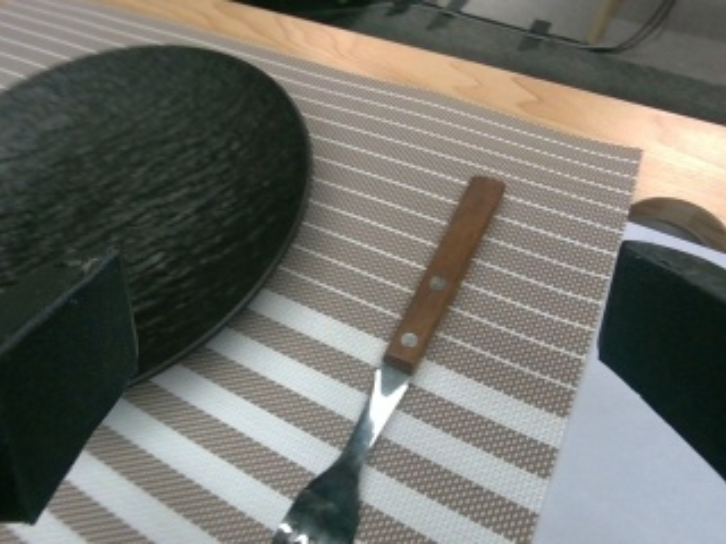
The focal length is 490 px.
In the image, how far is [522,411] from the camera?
18.1cm

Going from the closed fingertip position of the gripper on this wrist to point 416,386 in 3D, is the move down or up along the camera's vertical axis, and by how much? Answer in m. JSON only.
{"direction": "down", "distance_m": 0.037}

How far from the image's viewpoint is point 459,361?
7.56 inches

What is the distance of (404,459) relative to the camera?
175mm

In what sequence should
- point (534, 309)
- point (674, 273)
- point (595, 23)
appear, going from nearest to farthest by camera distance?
point (674, 273), point (534, 309), point (595, 23)

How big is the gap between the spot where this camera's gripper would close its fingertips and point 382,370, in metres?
0.081

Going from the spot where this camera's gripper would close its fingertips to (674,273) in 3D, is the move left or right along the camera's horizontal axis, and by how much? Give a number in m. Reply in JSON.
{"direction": "right", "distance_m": 0.048}

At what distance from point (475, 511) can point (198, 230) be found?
15.8 centimetres

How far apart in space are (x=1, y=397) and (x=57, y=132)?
252mm

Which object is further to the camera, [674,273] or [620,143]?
[620,143]

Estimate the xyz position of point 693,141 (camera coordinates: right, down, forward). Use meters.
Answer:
(0.173, -0.069, 0.268)

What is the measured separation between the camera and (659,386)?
0.288 ft

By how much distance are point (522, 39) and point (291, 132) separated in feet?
4.634

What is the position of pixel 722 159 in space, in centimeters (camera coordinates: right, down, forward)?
(18.1, -5.7, 25.9)

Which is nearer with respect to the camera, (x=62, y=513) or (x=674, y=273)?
(x=674, y=273)

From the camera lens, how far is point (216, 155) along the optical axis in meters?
0.240

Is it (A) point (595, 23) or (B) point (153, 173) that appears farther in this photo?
(A) point (595, 23)

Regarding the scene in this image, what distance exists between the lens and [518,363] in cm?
19.1

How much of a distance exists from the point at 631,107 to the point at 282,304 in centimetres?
22.6

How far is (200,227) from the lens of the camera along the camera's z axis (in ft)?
0.718

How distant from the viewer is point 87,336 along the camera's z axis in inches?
2.84

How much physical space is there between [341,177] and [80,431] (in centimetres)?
18.9

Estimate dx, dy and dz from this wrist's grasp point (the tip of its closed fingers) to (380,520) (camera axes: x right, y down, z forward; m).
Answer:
(0.004, 0.077, 0.052)

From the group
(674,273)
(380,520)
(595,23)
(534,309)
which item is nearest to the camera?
(674,273)

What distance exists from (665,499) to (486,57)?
1.417 m

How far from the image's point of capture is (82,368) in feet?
0.233

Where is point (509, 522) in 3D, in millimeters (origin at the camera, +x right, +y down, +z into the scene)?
(47, 82, 163)
